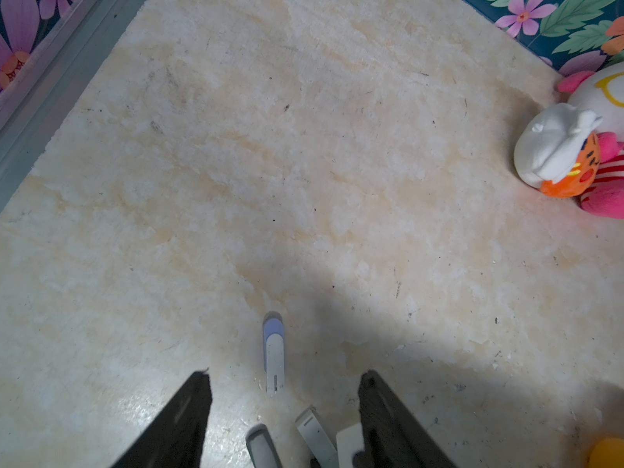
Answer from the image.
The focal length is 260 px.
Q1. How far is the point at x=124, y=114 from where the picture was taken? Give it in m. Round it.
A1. I'd estimate 0.22 metres.

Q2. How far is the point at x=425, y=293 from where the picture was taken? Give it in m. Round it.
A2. I'd estimate 0.29 metres.

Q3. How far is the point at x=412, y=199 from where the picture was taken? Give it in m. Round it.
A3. I'd estimate 0.30 metres.

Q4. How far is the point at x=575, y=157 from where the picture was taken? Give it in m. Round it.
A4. I'd estimate 0.30 metres.

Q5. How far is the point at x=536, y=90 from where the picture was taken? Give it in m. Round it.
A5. I'd estimate 0.40 metres.

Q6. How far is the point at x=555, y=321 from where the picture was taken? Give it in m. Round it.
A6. I'd estimate 0.34 metres.

